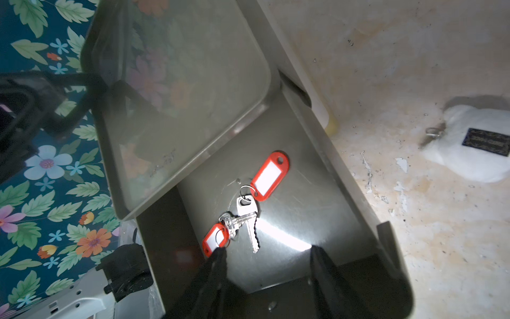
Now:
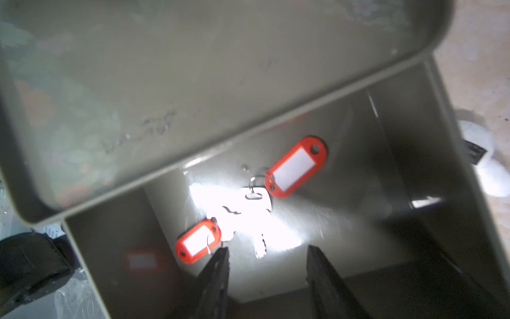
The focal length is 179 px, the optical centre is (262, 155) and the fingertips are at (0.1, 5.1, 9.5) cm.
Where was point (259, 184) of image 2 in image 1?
[248, 192]
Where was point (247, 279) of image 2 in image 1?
[250, 272]
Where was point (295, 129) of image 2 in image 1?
[265, 147]
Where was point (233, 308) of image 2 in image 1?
[243, 297]
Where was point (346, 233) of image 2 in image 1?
[315, 229]
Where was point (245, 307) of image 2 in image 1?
[251, 297]
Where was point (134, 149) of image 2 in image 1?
[160, 171]
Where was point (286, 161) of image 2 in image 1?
[262, 172]
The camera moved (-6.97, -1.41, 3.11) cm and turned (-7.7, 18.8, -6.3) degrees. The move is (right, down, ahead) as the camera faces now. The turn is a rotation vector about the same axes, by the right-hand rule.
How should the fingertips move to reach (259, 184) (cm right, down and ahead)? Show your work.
In image 1: (248, 192)
Lens distortion: small
With the camera's turn undone = (248, 192) rotated by (7.7, -18.8, 6.3) degrees = (183, 164)
Shift in x = 183 - 259 = -76 px
Pixels from centre = 183 - 262 = -79 px
Depth = (focal length · move right - pixels from centre · move ahead) / shift = (179 · (-6.97) - (-79) · 3.11) / (-76) = (-1247.63 - (-245.69)) / (-76) = -1001.94 / (-76) = 13.2 cm
Right of the camera = (x - centre x) · depth / focal length = (259 - 262) · 13.2 / 179 = -0.2 cm
Down from the camera = (y - centre y) · depth / focal length = (184 - 155) · 13.2 / 179 = 2.1 cm
Offset = (right, down, depth) - fingertips = (-0.2, 2.1, 13.2) - (0.1, 5.1, 9.5) = (-0.3, -3.0, 3.7) cm
Between the fingers? no
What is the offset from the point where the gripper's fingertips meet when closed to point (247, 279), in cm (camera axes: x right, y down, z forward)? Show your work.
In image 1: (250, 272)
Lens distortion: small
With the camera's turn undone = (250, 272) rotated by (7.7, -18.8, 6.3) degrees = (179, 243)
Shift in x = 179 - 247 = -68 px
Pixels from centre = 179 - 262 = -83 px
Depth = (focal length · move right - pixels from centre · move ahead) / shift = (179 · (-6.97) - (-83) · 3.11) / (-68) = (-1247.63 - (-258.13)) / (-68) = -989.5 / (-68) = 14.6 cm
Right of the camera ≈ -1.3 cm
Down from the camera ≈ 9.4 cm
Offset = (right, down, depth) - fingertips = (-1.3, 9.4, 14.6) - (0.1, 5.1, 9.5) = (-1.4, 4.3, 5.1) cm
Between the fingers? no
